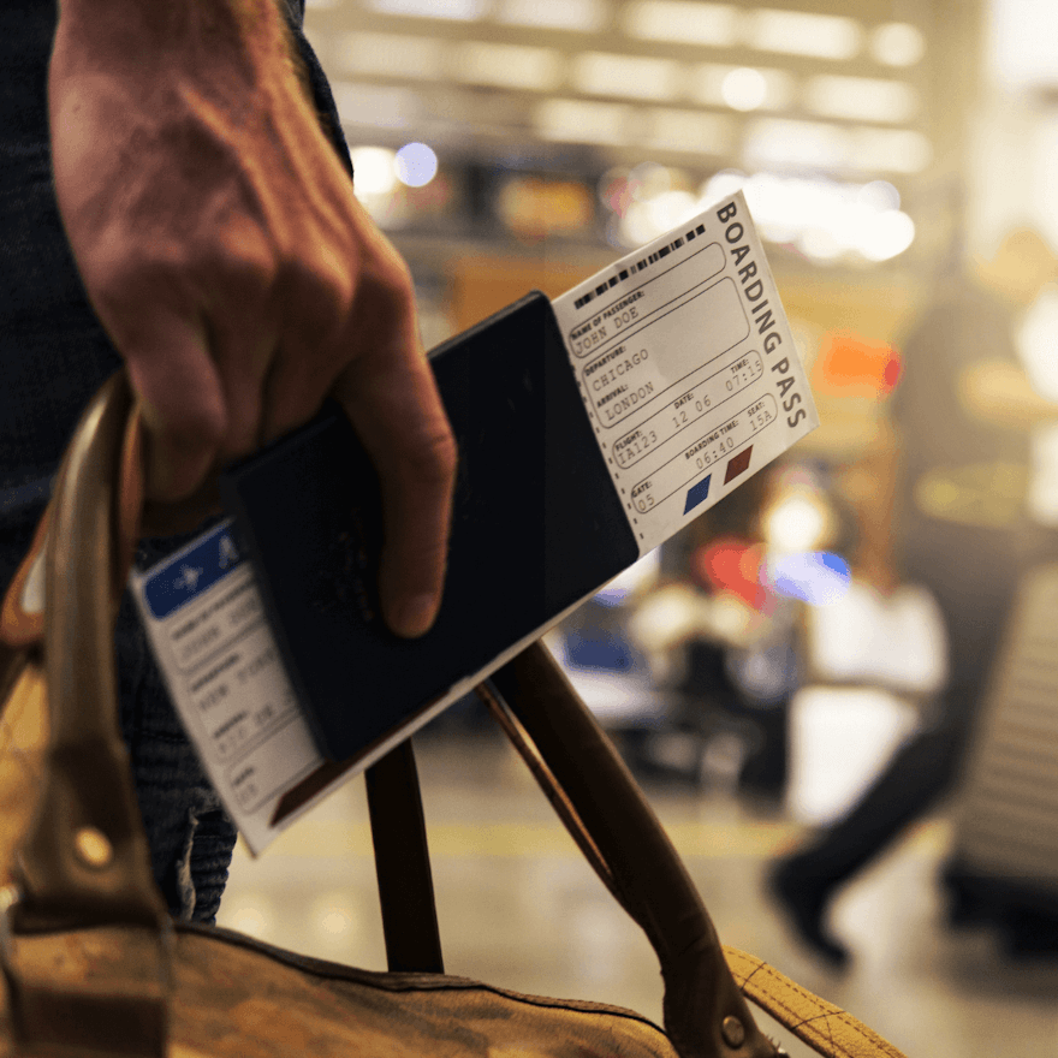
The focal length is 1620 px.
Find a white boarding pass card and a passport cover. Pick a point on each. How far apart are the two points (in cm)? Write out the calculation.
White boarding pass card: at (652, 433), depth: about 54.2 cm
Passport cover: at (495, 534), depth: about 51.2 cm
Offset across the image: about 6.2 cm
Depth offset = 54.2 - 51.2 = 3.0 cm
Distance = sqrt(offset across the image^2 + depth offset^2) = sqrt(6.2^2 + 3.0^2) = 6.9 cm
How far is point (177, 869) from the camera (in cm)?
54.5
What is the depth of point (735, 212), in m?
0.553
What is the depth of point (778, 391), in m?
0.567
